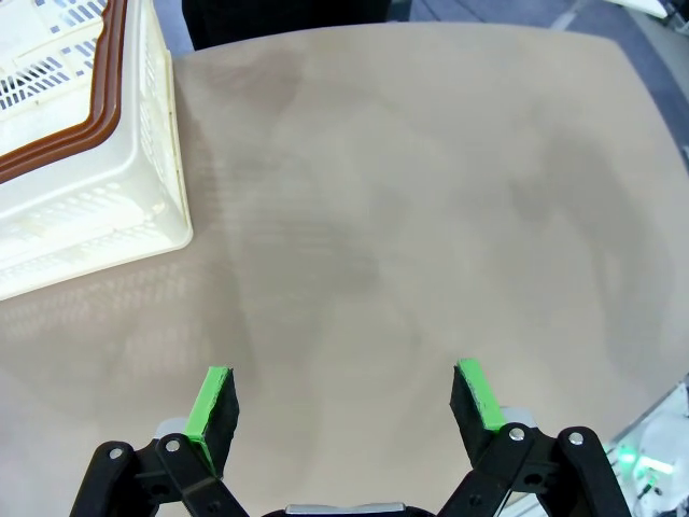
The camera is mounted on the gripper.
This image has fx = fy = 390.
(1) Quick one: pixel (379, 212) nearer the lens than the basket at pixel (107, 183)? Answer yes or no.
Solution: no
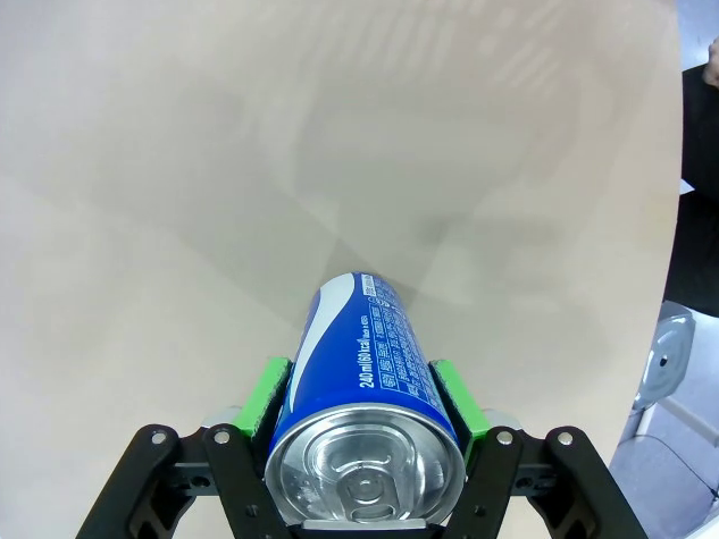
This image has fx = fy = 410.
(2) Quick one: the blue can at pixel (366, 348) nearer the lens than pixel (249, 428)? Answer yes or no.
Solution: no
